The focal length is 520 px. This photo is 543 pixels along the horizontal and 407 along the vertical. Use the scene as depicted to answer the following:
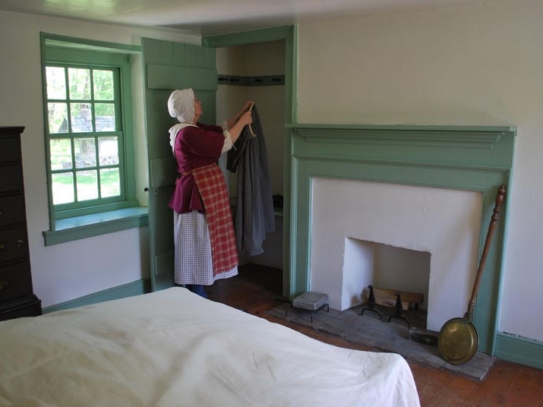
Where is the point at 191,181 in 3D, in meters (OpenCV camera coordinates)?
(-0.53, -0.14, 3.46)

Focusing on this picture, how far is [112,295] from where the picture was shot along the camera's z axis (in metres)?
3.74

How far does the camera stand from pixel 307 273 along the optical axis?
3.82 metres

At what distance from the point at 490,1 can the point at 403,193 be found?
3.87ft

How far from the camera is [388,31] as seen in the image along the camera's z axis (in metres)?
3.23

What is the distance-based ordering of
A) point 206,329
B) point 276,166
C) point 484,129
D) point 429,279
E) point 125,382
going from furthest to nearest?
point 276,166, point 429,279, point 484,129, point 206,329, point 125,382

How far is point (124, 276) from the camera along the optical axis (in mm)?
3827

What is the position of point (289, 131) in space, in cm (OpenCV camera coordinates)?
(13, -52, 375)

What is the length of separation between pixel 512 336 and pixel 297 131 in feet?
6.14

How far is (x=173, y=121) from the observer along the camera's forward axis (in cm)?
382

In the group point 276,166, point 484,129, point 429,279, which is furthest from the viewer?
point 276,166

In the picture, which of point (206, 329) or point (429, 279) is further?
point (429, 279)

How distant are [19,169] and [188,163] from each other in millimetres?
1031

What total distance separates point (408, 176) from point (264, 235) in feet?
3.94

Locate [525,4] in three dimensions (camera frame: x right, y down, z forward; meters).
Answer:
(1.33, -1.04, 2.73)

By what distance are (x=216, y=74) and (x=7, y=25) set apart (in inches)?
60.6

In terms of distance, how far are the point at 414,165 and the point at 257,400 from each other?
2138 millimetres

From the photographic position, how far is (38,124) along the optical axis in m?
3.24

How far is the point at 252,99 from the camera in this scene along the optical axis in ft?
15.6

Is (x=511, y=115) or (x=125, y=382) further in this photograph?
(x=511, y=115)

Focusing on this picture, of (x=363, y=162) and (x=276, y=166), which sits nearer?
(x=363, y=162)

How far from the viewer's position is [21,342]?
1.67 meters

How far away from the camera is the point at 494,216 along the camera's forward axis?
2882mm
